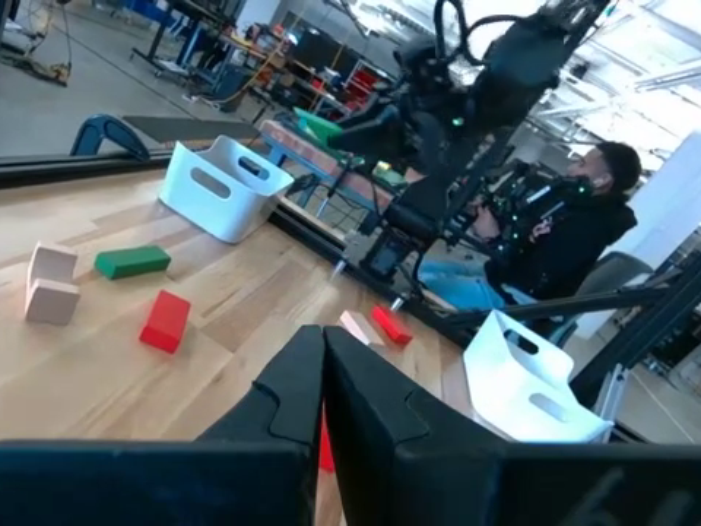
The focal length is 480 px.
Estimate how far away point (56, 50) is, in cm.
446.9
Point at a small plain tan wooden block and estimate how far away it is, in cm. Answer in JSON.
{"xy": [51, 294], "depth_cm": 33.0}
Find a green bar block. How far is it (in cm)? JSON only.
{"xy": [119, 263], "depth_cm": 42.8}
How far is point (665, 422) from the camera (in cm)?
283.0
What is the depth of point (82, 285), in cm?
39.8
